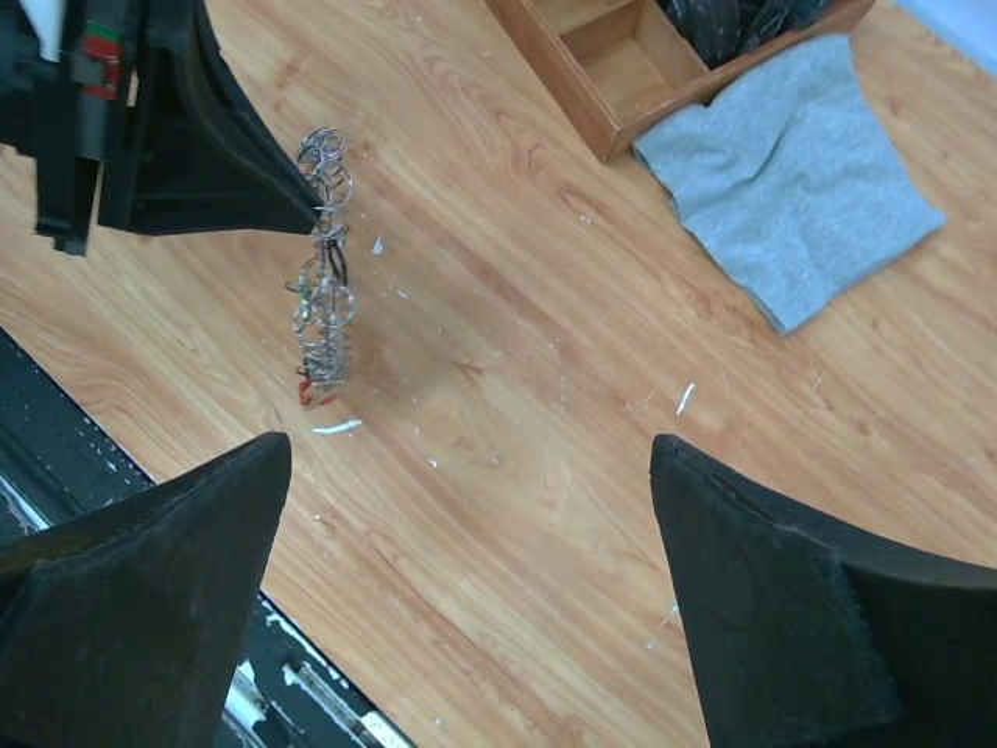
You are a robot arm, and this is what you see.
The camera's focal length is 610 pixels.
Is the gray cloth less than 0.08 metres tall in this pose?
yes
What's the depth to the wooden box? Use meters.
0.496 metres, roughly.
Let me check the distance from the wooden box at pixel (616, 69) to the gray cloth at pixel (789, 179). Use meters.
Best guess: 0.166 metres.
